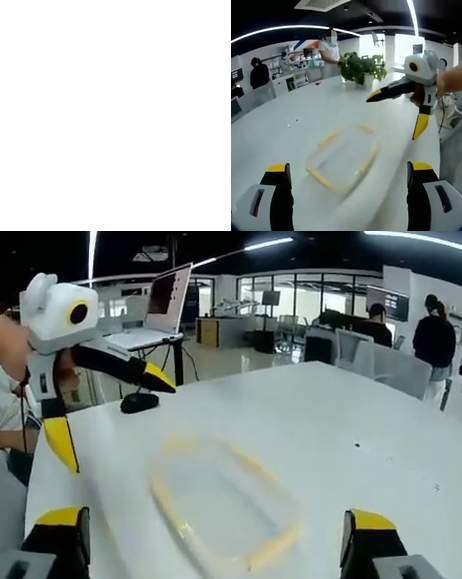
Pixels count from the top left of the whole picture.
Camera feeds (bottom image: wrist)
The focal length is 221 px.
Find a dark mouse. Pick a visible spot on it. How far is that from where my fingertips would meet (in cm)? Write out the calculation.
Where the fingertips would meet: at (231, 495), depth ≈ 12.8 cm
Dark mouse: at (137, 402), depth ≈ 52.6 cm
Ahead = object depth - fingertip depth = 52.6 - 12.8 = 39.8 cm
Right of the fingertips ≈ -19.7 cm
Down from the fingertips ≈ -6.1 cm
Straight-line distance = sqrt(ahead^2 + right^2 + down^2) = sqrt(39.8^2 + (-19.7)^2 + (-6.1)^2) = 44.8 cm
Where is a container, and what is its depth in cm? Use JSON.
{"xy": [222, 498], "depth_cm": 28.5}
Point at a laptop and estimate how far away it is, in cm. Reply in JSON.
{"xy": [155, 314], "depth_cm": 79.1}
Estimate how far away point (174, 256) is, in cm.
72.1
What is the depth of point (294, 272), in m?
5.04
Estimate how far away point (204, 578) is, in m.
0.18
